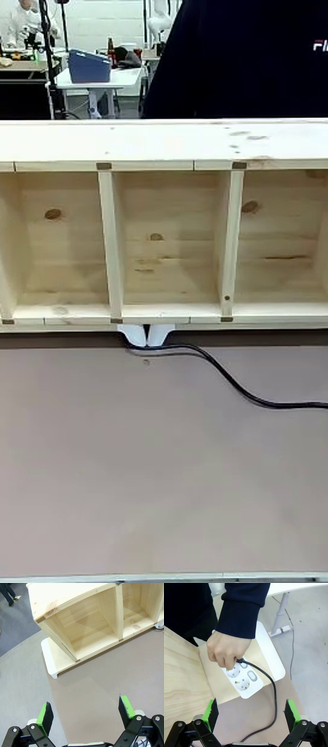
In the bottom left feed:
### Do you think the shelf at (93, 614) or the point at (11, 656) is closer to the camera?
shelf at (93, 614)

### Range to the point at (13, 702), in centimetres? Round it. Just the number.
148

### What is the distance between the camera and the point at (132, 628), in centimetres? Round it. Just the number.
46

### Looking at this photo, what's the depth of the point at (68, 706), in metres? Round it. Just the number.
0.50

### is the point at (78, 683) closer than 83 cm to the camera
Yes

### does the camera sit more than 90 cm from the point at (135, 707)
No

